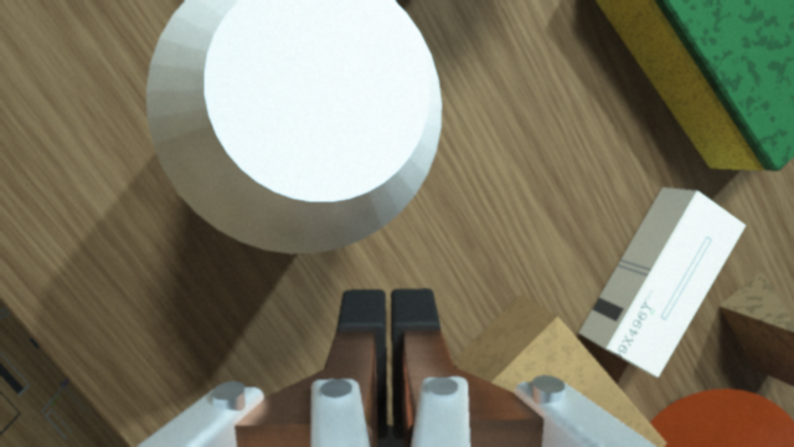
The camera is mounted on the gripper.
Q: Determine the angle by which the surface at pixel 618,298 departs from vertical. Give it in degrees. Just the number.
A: 0
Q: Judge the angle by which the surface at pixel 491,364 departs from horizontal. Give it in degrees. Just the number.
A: 90
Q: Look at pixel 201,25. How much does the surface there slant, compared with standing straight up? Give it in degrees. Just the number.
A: 32
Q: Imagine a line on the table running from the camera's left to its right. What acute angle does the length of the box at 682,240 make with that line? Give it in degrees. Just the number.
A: 59
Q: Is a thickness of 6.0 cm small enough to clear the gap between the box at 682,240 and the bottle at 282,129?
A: Yes
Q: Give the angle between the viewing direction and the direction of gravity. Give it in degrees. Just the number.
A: 15
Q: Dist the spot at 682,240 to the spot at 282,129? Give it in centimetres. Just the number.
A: 20.9
